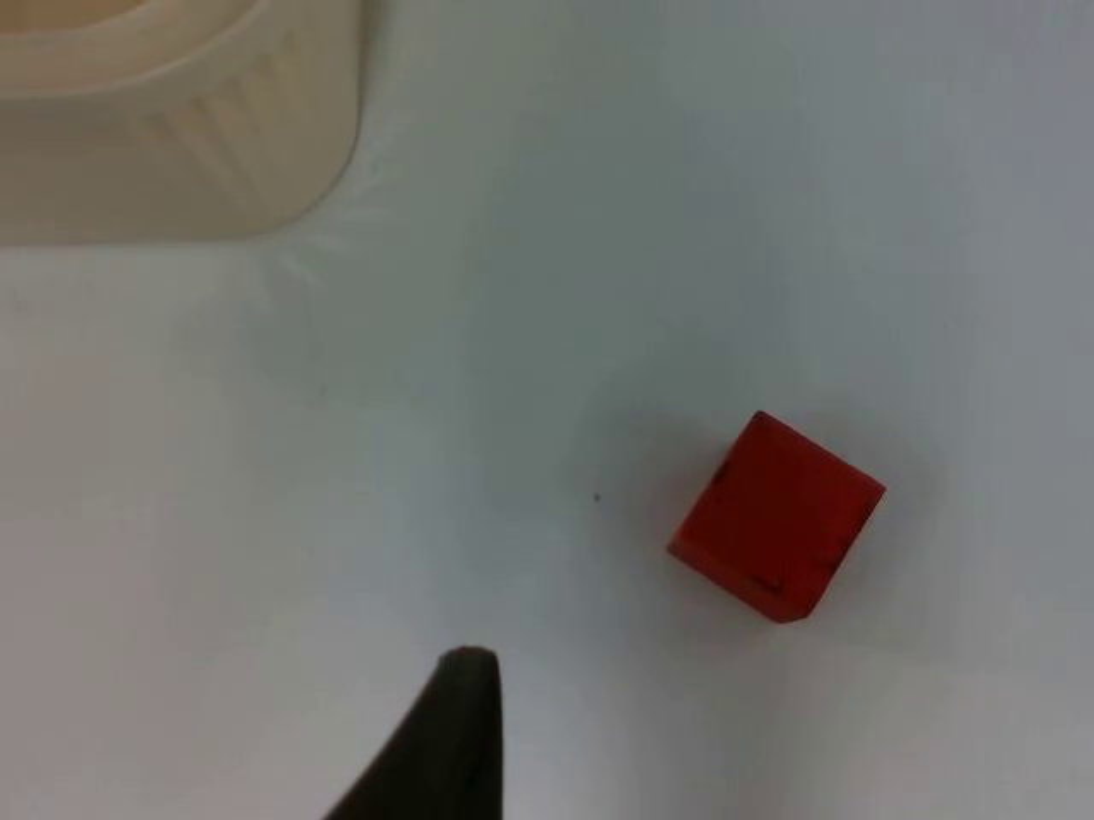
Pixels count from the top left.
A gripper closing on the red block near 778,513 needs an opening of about five centimetres.
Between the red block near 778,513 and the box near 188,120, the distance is twenty-two centimetres.
